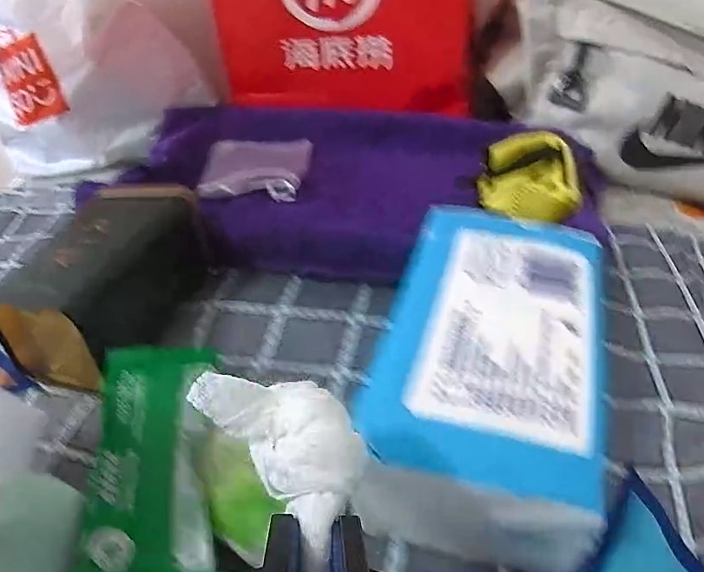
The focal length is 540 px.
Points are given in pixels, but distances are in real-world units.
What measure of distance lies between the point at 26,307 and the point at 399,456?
19.3 cm

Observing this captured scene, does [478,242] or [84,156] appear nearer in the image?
[478,242]

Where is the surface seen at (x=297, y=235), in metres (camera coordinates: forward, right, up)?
(0.310, -0.031, 0.030)

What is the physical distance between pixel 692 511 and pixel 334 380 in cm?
18.3

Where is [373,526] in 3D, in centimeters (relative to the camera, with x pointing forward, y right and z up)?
(18.8, 0.9, -9.0)

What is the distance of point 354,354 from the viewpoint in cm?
27.3

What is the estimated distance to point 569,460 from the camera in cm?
15.4

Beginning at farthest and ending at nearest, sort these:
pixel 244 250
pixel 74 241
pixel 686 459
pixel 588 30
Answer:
pixel 588 30 → pixel 244 250 → pixel 74 241 → pixel 686 459

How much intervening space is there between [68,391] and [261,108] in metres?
0.330

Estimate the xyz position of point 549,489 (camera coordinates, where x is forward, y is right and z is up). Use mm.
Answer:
(148, 62, -60)

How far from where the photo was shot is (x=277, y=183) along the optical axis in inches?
15.66

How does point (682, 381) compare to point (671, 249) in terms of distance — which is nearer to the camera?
point (682, 381)

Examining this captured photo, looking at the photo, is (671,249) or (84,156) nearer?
(671,249)

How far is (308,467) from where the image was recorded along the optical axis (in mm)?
117

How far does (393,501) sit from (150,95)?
43.6 centimetres

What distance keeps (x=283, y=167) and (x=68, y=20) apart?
238 millimetres

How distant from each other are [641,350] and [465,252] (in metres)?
0.123

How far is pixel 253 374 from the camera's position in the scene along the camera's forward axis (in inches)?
10.44

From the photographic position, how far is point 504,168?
1.280ft

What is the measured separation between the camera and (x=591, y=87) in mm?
401

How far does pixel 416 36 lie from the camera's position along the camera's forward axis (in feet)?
1.389

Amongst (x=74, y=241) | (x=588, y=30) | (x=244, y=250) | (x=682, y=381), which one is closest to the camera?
(x=682, y=381)

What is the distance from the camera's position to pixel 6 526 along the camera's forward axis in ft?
0.474
